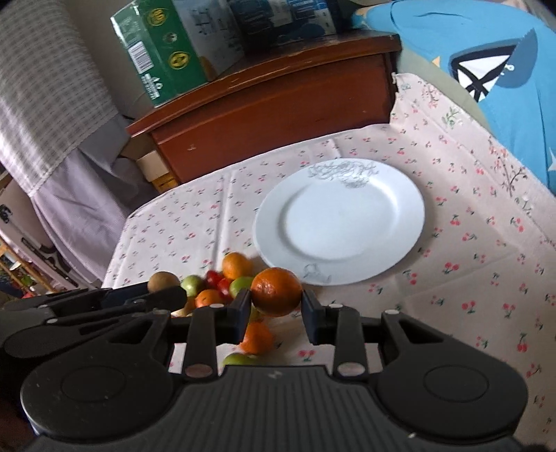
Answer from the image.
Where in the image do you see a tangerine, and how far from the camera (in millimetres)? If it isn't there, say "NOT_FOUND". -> <256, 337>, 209 mm
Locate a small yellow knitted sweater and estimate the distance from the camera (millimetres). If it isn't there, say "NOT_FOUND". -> NOT_FOUND
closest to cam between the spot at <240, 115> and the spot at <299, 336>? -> The spot at <299, 336>.
